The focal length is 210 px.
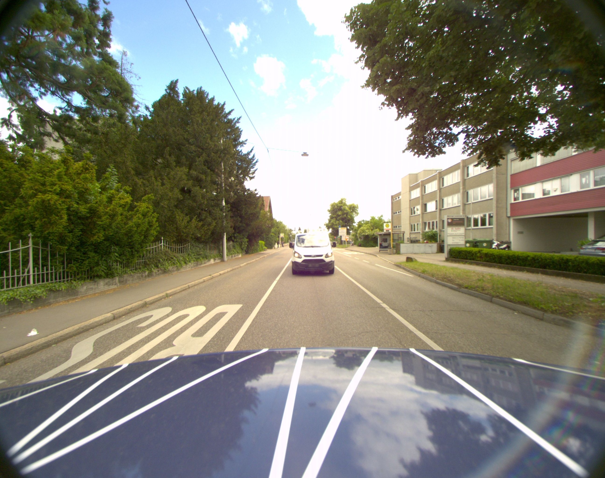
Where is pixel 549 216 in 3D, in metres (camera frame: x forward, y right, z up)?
(19.12, 22.13, 2.22)

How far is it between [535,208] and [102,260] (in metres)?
31.6

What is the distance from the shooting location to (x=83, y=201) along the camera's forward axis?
19.3ft

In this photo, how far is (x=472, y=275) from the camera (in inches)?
360

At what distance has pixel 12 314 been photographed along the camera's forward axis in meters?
4.42

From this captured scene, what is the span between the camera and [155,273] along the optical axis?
28.6ft

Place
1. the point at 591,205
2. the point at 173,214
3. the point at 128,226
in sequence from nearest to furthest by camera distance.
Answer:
the point at 128,226
the point at 173,214
the point at 591,205

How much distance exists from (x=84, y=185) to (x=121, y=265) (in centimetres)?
278

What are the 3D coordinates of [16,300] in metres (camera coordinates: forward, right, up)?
(4.52, -6.12, -1.25)

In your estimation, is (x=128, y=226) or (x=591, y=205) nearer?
(x=128, y=226)

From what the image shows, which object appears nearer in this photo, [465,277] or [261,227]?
[465,277]

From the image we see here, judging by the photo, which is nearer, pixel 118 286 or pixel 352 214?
pixel 118 286

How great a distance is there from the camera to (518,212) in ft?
71.5

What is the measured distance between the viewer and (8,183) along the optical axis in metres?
5.04

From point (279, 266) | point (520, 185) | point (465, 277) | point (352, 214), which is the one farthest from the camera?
point (352, 214)

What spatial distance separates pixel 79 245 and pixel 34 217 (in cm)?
120

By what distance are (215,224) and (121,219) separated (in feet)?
21.6

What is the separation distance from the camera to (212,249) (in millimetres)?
14532

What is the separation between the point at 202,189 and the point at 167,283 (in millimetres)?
6015

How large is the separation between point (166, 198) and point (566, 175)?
29.4 m

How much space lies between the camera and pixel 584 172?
16576mm

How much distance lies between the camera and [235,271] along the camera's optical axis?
12500mm

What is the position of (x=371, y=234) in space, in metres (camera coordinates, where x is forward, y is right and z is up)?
(51.23, 16.29, 1.60)
